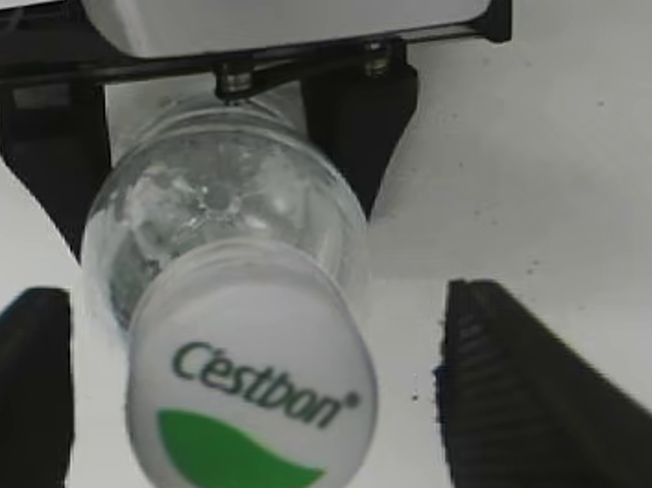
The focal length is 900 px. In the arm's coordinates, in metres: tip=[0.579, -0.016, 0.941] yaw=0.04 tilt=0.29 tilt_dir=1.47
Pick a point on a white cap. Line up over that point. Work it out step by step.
White cap: pixel (250, 414)
Where the gripper would land: (261, 352)
Error right in the picture ≈ -0.002 m
Error up in the picture ≈ -0.002 m
Picture right, in the arm's axes = (cos(yaw), sin(yaw)) = (cos(0.04), sin(0.04)) = (0.999, 0.040)
Picture up, in the arm's axes = (-sin(yaw), cos(yaw)) = (-0.040, 0.999)
Move = error right · picture right + error up · picture up = -0.002 · (0.999, 0.040) + (-0.002) · (-0.040, 0.999) = (-0.002, -0.002) m
Target = tip + move = (0.579, -0.016) + (-0.002, -0.002) = (0.577, -0.018) m
Length of the move = √((-0.002)² + (-0.002)²) = 0.003 m
Lined up before moving (within 0.02 m)? 0.003 < 0.02, so yes
